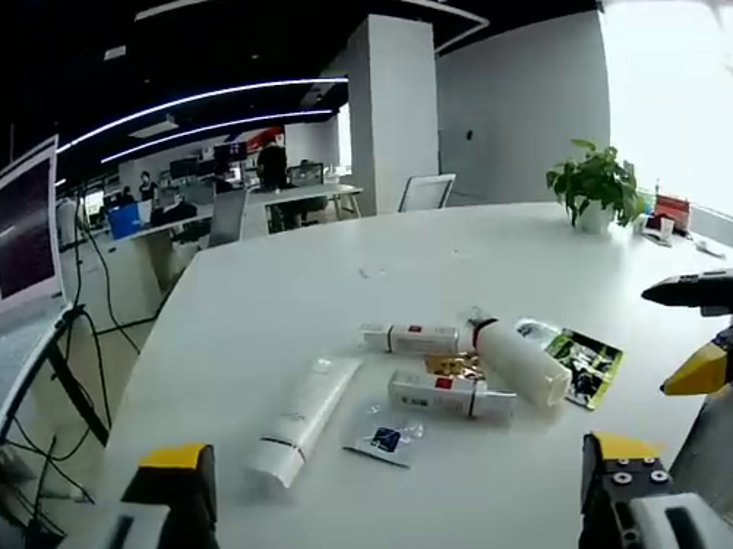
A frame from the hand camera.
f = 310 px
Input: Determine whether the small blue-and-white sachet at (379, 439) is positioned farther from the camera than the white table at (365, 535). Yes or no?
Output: Yes
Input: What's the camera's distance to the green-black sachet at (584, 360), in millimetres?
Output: It's about 292 mm away.
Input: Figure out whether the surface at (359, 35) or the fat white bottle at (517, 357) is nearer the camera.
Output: The fat white bottle at (517, 357) sits closer.
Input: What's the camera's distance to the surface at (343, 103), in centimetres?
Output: Approximately 547.8 cm.
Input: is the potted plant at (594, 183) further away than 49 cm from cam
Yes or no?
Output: Yes
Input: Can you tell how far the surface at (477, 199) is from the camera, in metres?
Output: 3.388 m.
